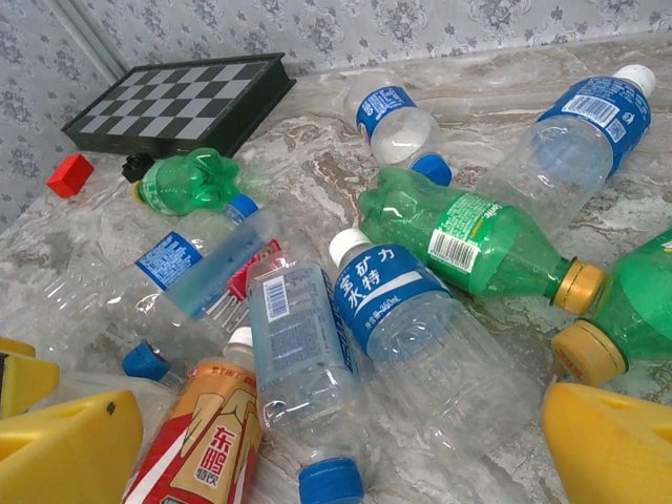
What does the arm have to do, in the gripper's frame, to bring its fingertips to the orange-labelled bottle at x=201, y=452?
a. left: 72 millimeters, up: 114 millimeters and forward: 79 millimeters b. right: 72 millimeters, up: 114 millimeters and forward: 79 millimeters c. left: 72 millimeters, down: 114 millimeters and forward: 79 millimeters d. right: 72 millimeters, down: 114 millimeters and forward: 79 millimeters

c.

